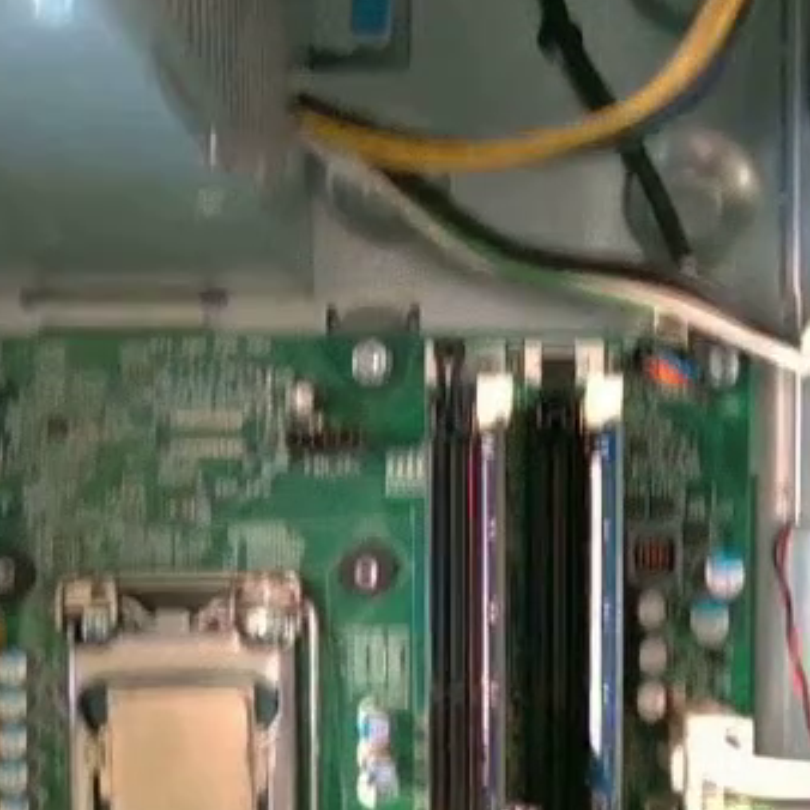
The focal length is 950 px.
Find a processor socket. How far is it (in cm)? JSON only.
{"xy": [180, 693], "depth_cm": 19.3}
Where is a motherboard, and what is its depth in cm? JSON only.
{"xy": [97, 657], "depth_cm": 19.3}
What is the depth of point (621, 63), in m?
0.21
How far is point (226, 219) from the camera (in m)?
0.14
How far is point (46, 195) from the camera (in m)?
0.12
